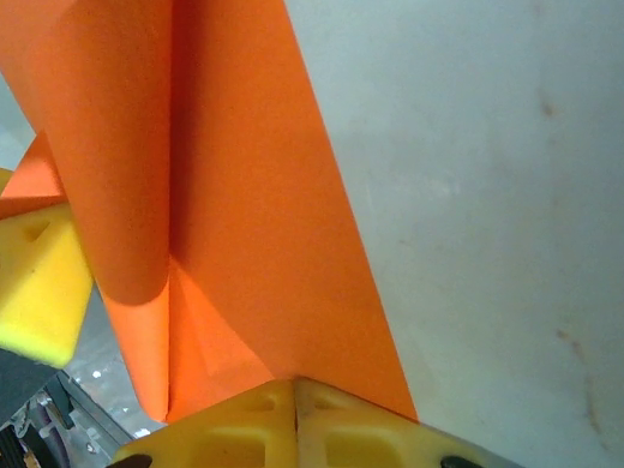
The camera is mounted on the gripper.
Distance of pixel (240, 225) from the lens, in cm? Its depth is about 7.9 cm.
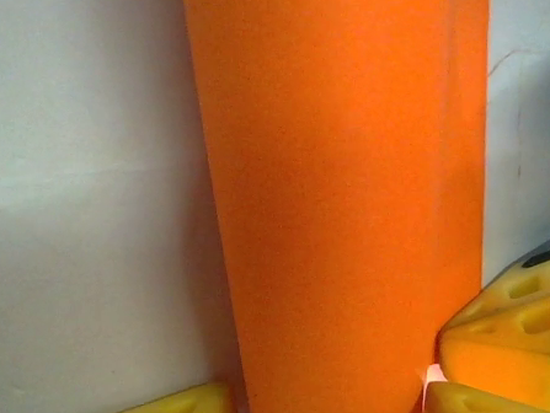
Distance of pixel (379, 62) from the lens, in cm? Its depth is about 6.2 cm.
